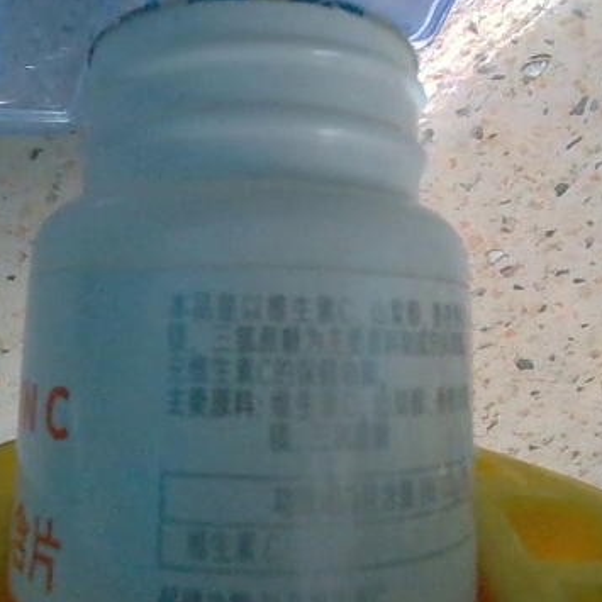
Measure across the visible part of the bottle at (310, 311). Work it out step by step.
Physical size: about 4.6 cm
Edges: (27, 311), (467, 311)
Apparent size = 467 - 27 = 440 px
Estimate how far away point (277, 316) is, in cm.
5.8
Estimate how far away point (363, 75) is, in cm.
6.7
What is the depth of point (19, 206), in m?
0.125
